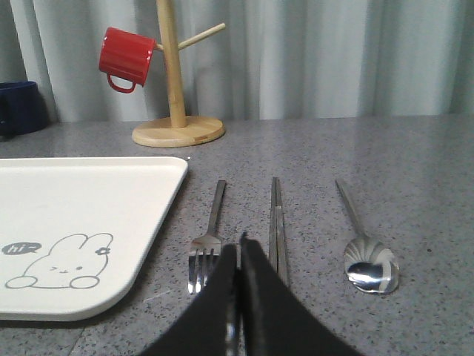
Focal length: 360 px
- What distance along the pointing axis separates the jaws from the slim silver utensil at (204, 251) in millimetres?
- About 132 mm.
- The slim silver utensil at (204, 251), left of the hand or right of it?
- Left.
